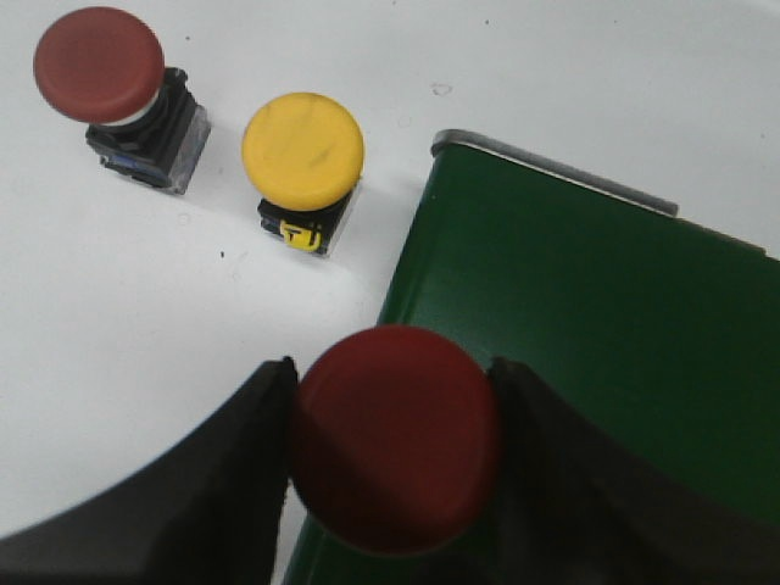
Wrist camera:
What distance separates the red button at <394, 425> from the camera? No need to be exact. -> Estimated at 11 cm.
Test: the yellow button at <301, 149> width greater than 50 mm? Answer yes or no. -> no
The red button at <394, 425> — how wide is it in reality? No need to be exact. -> 4 cm or so.
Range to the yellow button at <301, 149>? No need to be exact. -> Depth: 19 cm.
